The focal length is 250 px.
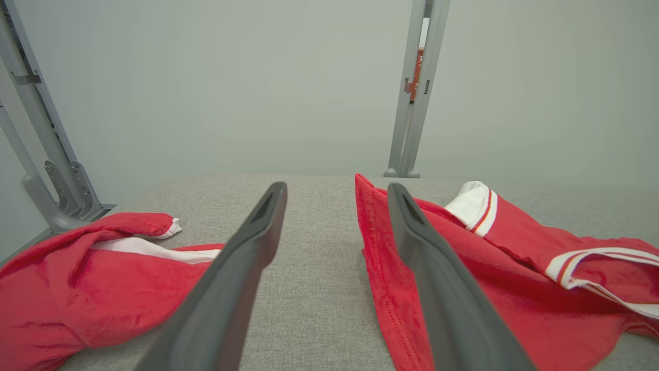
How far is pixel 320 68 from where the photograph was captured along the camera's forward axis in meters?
0.633

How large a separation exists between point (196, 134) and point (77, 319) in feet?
2.083

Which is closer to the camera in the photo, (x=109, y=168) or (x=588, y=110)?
(x=588, y=110)

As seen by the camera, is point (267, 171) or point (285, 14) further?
point (267, 171)

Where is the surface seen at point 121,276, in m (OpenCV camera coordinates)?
(-0.170, 0.081, 0.199)

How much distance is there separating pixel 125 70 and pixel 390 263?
80.2cm

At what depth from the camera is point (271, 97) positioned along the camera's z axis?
66.9 cm

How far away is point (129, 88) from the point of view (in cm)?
65.8

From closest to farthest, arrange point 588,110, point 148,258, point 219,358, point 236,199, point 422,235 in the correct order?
point 219,358 → point 422,235 → point 148,258 → point 236,199 → point 588,110

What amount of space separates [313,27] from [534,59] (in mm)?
549

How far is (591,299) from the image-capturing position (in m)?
0.201

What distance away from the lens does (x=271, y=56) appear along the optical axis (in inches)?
24.47

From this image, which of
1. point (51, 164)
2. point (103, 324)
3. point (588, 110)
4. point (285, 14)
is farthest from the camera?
point (51, 164)

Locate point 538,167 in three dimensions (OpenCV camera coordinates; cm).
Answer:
(62.9, -3.0, 74.1)

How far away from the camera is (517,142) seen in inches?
27.82

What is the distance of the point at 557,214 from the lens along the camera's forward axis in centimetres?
36.1

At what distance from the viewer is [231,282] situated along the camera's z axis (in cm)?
6.4

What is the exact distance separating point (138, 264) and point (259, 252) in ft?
0.673

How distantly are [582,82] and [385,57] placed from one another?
52.3cm

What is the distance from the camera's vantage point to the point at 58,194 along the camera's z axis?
2.541 feet

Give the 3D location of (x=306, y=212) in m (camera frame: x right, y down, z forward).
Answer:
(-0.032, 0.048, 0.342)

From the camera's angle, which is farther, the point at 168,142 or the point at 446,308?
the point at 168,142

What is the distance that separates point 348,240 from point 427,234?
224 millimetres
